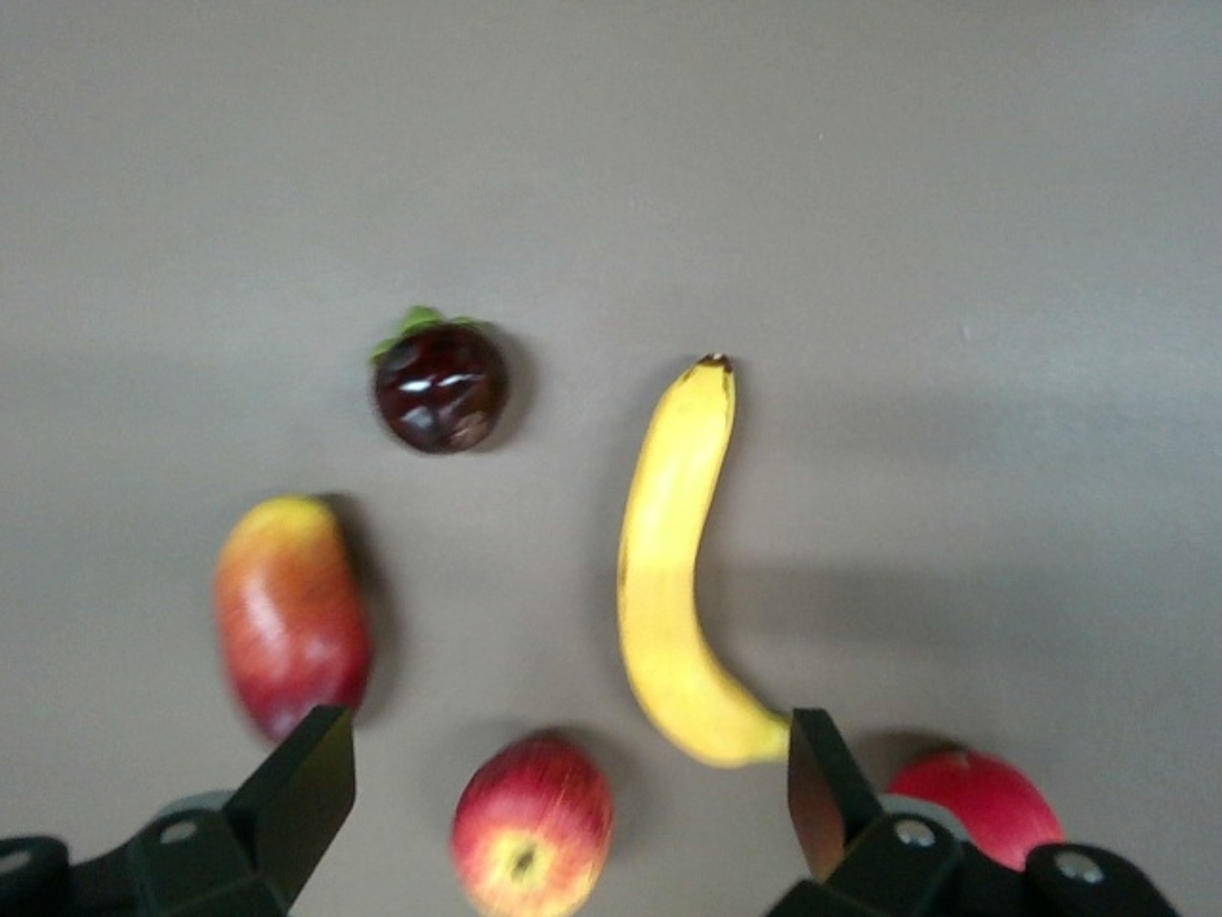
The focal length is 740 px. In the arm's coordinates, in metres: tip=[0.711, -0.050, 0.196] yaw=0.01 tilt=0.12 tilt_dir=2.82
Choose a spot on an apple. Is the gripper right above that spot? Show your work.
Apple: at (537, 810)
Where the gripper would land: (636, 592)
Gap right in the picture ≈ -0.042 m
Gap up in the picture ≈ -0.091 m
Picture right, in the arm's axes = (cos(yaw), sin(yaw)) = (cos(0.01), sin(0.01)) = (1.000, 0.010)
Picture up, in the arm's axes = (-sin(yaw), cos(yaw)) = (-0.010, 1.000)
Move = gap right × picture right + gap up × picture up = -0.042 × (1.000, 0.010) + (-0.091) × (-0.010, 1.000) = (-0.041, -0.091) m
Goal = tip + move = (0.711, -0.050) + (-0.041, -0.091) = (0.670, -0.141) m
Distance to move = √((-0.041)² + (-0.091)²) = 0.100 m
Lined up (within 0.02 m)? 0.100 ≥ 0.02, so no
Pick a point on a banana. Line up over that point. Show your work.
Banana: at (690, 696)
Where the gripper would land: (636, 592)
Gap right in the picture ≈ 0.023 m
Gap up in the picture ≈ -0.046 m
Picture right, in the arm's axes = (cos(yaw), sin(yaw)) = (cos(0.01), sin(0.01)) = (1.000, 0.010)
Picture up, in the arm's axes = (-sin(yaw), cos(yaw)) = (-0.010, 1.000)
Move = gap right × picture right + gap up × picture up = 0.023 × (1.000, 0.010) + (-0.046) × (-0.010, 1.000) = (0.023, -0.046) m
Goal = tip + move = (0.711, -0.050) + (0.023, -0.046) = (0.734, -0.096) m
Distance to move = √(0.023² + (-0.046)²) = 0.051 m
Lined up to begin with (within 0.02 m)? 0.051 ≥ 0.02, so no
